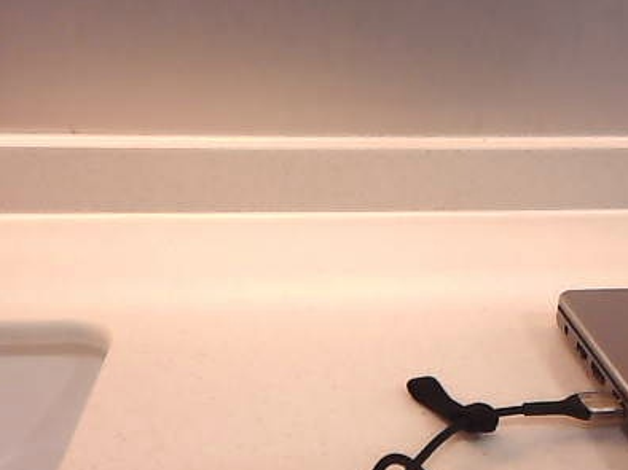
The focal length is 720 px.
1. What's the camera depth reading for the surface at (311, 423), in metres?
0.302 m from the camera.
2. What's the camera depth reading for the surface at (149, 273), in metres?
0.436 m from the camera.
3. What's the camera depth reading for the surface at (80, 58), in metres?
0.489 m from the camera.
